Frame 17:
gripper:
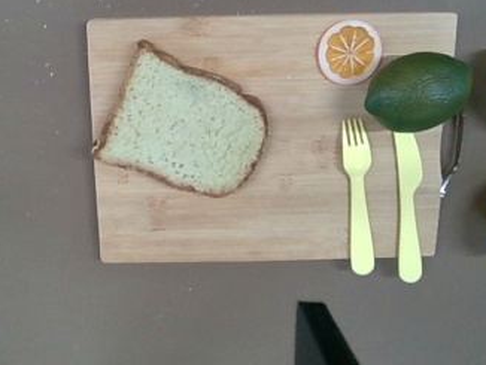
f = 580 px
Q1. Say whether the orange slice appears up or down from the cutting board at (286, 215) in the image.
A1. up

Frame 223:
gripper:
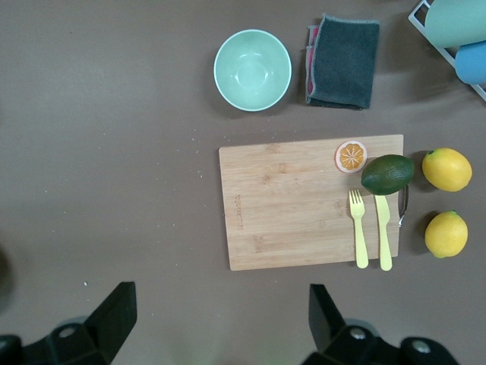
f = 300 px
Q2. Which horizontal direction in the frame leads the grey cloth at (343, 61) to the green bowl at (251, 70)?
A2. left

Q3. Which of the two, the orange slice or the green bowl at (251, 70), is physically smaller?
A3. the orange slice

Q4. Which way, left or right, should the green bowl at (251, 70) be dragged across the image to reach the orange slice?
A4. right

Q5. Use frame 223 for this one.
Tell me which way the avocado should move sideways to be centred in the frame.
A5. left

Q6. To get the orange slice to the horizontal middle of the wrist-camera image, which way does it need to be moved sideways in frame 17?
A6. left

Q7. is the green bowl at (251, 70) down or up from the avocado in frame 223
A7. up

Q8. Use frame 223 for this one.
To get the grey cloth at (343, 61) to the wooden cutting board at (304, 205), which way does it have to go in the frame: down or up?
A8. down

